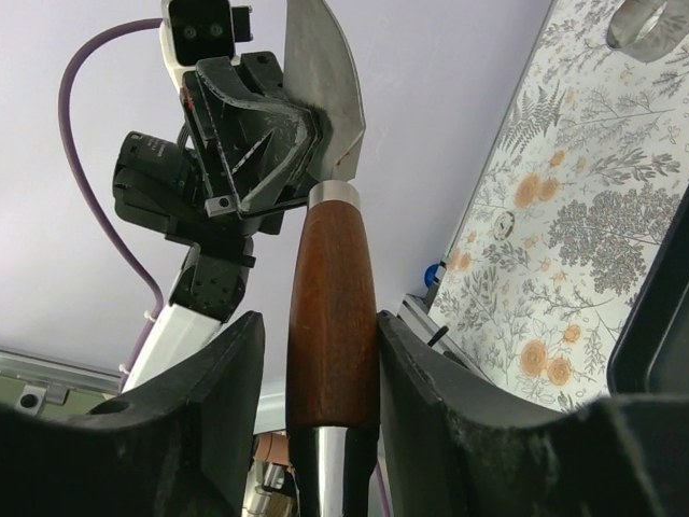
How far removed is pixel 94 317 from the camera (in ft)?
2.44

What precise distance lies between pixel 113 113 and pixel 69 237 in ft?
0.67

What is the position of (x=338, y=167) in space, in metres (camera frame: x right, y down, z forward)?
(-0.003, -0.044, 0.225)

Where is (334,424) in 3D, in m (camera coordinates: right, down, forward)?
(-0.003, 0.039, 0.109)

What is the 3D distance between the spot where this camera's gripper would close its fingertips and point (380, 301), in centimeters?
71.8

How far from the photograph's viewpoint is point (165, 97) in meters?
0.69

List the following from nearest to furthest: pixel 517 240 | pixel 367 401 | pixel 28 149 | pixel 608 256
1. pixel 367 401
2. pixel 608 256
3. pixel 517 240
4. pixel 28 149

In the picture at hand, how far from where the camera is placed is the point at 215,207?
27.4 cm

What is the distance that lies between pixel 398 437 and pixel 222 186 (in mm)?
223

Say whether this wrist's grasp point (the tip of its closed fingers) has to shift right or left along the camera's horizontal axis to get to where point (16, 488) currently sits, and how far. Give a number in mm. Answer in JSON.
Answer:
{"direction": "left", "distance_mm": 17}

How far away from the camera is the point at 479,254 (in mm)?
670

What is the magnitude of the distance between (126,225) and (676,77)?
71.4 centimetres

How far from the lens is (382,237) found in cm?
82.8

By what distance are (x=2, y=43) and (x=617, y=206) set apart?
0.79m

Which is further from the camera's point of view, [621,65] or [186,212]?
[621,65]

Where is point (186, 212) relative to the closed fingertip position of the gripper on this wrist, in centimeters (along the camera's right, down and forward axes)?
(-11.5, -5.6, 21.0)

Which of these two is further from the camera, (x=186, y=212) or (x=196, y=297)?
(x=196, y=297)

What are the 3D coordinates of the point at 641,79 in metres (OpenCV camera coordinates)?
(0.299, -0.181, 0.484)

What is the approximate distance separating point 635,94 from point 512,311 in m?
0.26

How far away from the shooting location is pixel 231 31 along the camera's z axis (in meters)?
0.31

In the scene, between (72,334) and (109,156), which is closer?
(109,156)

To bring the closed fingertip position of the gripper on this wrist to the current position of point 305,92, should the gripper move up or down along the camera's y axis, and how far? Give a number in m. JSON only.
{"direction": "up", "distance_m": 0.098}

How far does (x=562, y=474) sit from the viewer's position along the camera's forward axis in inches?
1.57

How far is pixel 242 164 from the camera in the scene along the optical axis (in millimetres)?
267

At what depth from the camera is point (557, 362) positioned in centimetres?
47.6

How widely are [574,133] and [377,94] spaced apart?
1.045 feet

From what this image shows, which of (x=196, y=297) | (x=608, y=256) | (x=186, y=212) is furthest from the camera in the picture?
(x=608, y=256)
